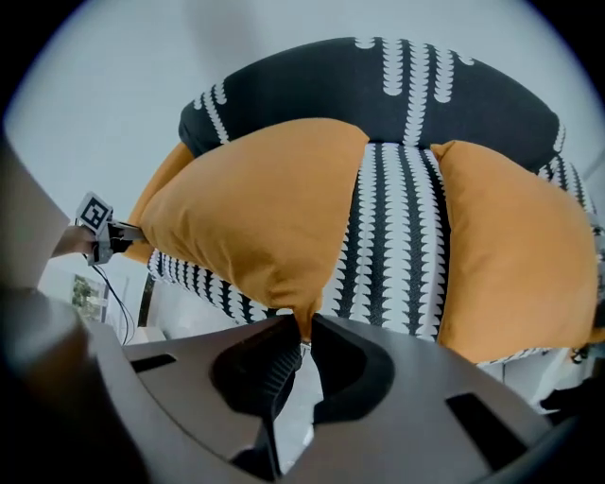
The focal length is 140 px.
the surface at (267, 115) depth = 344 mm
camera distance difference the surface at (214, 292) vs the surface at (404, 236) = 78 mm
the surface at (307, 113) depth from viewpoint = 320 mm
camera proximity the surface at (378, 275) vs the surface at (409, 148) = the surface at (378, 275)
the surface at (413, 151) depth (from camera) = 297 mm
